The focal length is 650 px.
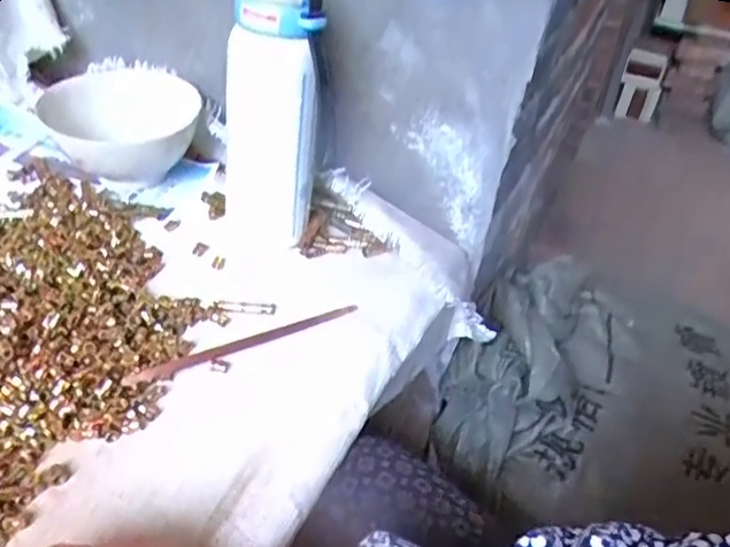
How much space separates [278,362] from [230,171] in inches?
7.37

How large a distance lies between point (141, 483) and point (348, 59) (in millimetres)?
389

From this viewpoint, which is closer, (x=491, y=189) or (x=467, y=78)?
(x=467, y=78)

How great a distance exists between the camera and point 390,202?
0.63m

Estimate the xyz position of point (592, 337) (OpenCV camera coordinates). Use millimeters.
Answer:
(297, 83, 850)

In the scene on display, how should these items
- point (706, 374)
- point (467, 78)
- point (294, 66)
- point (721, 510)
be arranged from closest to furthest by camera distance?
1. point (294, 66)
2. point (467, 78)
3. point (721, 510)
4. point (706, 374)

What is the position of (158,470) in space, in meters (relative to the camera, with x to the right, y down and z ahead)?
(-0.128, 0.122, 0.403)

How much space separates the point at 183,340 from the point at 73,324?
3.08 inches

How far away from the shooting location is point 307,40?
46.4cm

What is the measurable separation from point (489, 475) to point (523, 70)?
1.456 ft

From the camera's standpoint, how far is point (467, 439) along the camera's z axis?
0.76m

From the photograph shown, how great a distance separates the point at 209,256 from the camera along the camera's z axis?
1.873 ft

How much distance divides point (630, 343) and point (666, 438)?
14.5 centimetres

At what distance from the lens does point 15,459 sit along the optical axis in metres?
0.40

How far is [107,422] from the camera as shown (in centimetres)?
42.6

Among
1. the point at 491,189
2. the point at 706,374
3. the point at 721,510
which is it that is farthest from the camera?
the point at 706,374

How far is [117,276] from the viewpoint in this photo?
1.715 feet

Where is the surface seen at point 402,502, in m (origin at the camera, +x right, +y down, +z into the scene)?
(0.025, 0.148, 0.421)

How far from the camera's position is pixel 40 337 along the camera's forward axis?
17.74 inches

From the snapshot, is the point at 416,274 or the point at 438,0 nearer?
the point at 438,0

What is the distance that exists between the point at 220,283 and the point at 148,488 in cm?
19.8

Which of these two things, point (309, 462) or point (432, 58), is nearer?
point (309, 462)

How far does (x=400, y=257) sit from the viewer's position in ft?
1.93
